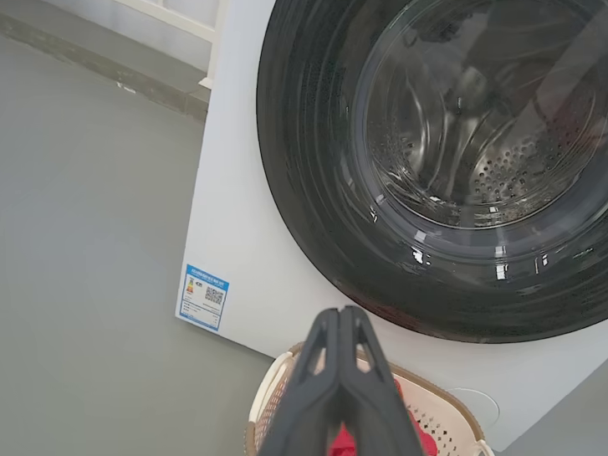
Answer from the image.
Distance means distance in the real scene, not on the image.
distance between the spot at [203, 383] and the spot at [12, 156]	61.9 cm
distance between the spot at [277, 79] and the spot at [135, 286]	44.1 cm
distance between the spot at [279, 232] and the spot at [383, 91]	19.6 cm
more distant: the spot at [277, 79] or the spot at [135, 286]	the spot at [135, 286]
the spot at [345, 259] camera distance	44.9 cm
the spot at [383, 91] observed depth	41.4 cm
